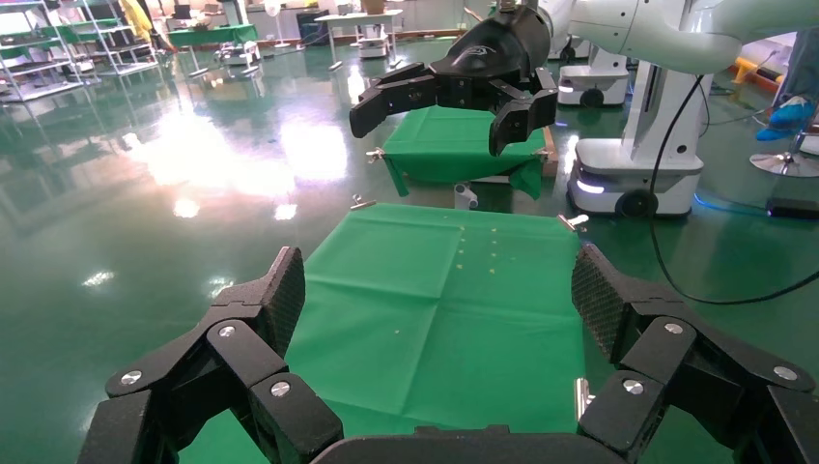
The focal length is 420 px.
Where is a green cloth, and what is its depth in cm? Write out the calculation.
Location: (436, 147)
Edge pixels: (384, 150), (533, 153)
Size in the image = √((533 - 384)² + (153 - 150)²) = 149 px
Actual size ≈ 51.1 cm
Distance from the camera = focal length · actual size / size in the image = 420 · 51.1 / 149 = 144.0 cm
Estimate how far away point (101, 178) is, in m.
2.763
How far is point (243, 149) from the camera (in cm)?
311.4
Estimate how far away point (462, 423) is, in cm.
58.9
